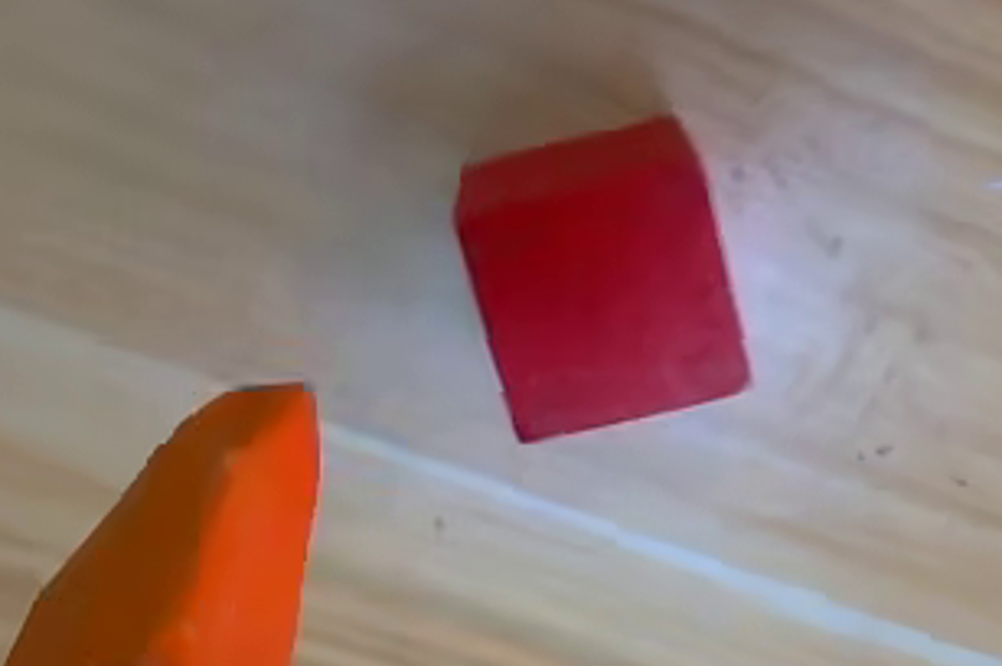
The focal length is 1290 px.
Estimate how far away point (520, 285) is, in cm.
19.9
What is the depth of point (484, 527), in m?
0.260
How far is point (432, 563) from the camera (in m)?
0.262
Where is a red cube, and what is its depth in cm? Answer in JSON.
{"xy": [585, 233], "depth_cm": 19.7}
